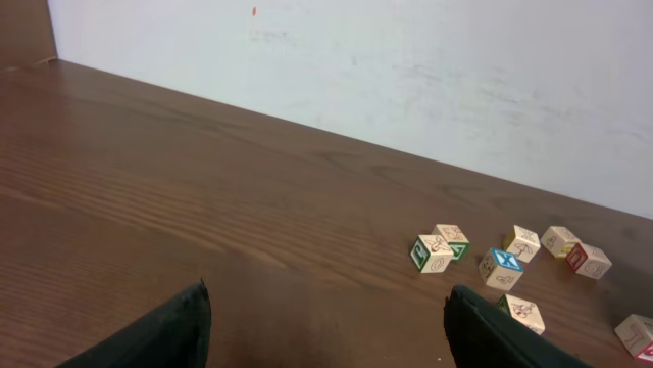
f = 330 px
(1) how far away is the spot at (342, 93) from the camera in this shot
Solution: 567 mm
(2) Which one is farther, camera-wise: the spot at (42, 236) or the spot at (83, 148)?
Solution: The spot at (83, 148)
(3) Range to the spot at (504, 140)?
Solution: 576 mm
